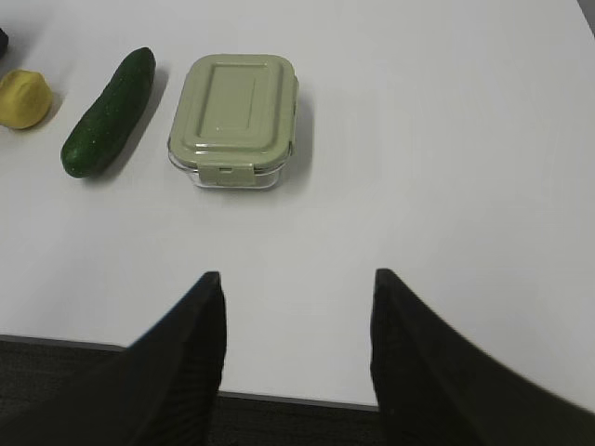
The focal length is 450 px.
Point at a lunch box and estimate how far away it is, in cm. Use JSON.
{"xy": [235, 116], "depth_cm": 39.1}
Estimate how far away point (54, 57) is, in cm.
52.9
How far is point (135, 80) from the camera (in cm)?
45.6
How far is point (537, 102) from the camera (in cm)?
47.3
